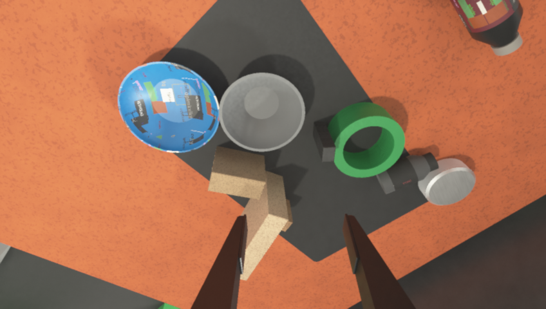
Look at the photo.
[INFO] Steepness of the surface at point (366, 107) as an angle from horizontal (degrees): 90°
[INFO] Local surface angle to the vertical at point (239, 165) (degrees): 0°
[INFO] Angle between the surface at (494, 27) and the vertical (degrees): 60°
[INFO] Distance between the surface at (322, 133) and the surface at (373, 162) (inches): 4.0 inches
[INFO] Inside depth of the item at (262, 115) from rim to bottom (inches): 1.6 inches
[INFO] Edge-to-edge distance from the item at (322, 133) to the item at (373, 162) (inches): 0.2 inches
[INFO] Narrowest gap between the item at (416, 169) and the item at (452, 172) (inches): 0.4 inches
